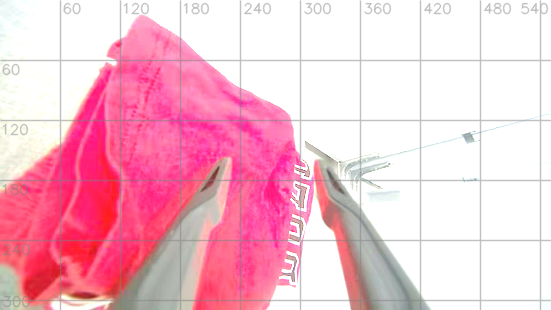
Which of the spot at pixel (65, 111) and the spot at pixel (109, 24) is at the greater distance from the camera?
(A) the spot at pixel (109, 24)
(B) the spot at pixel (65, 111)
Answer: A
